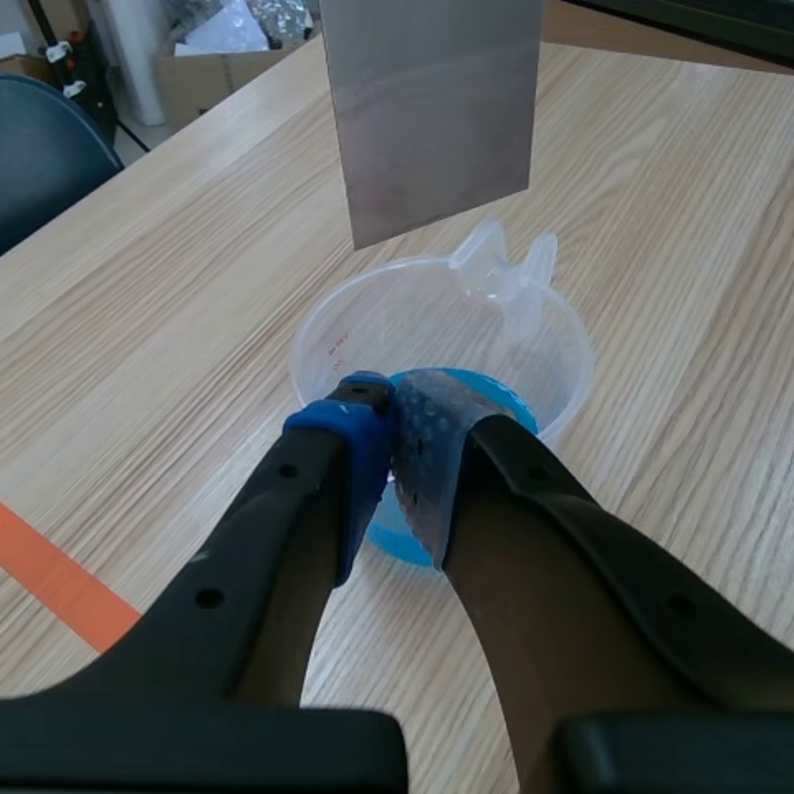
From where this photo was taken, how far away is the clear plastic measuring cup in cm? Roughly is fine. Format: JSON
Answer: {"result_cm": 24}
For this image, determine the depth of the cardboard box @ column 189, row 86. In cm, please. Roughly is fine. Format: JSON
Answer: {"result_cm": 195}
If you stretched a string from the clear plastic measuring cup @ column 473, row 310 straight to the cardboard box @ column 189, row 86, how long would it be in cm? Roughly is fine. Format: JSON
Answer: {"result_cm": 201}
